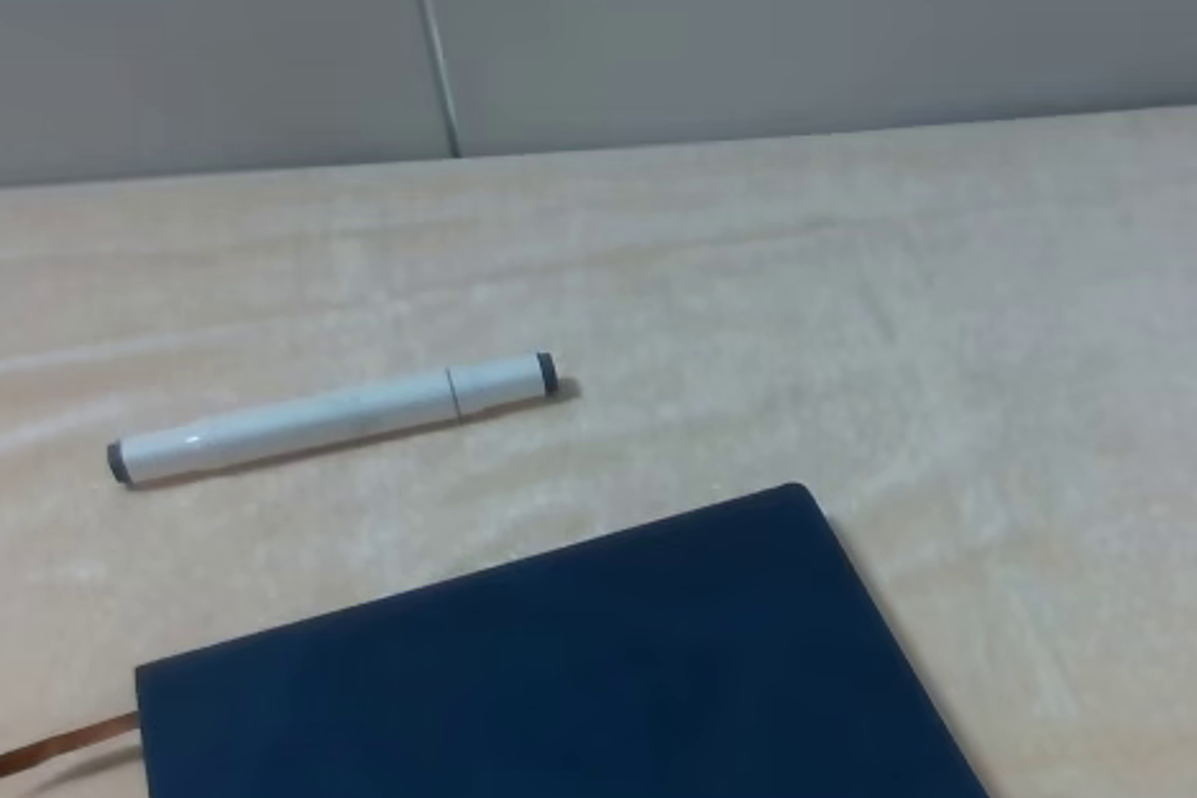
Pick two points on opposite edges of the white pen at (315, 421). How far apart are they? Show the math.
Physical size ~ 14.6 cm
Edge pixels: (111, 464), (552, 373)
Size in pixels = sqrt((552 - 111)**2 + (464 - 373)**2) = 450 px
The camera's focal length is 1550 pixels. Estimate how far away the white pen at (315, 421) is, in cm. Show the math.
Depth = focal length * physical size / size in pixels = 1550 * 14.6 / 450 = 50.3 cm
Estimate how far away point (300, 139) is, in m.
0.632
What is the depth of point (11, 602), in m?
0.489
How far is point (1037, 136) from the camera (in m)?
0.649
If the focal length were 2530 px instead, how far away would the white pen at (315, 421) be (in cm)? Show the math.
Depth = focal length * physical size / size in pixels = 2530 * 14.6 / 450 = 82.1 cm
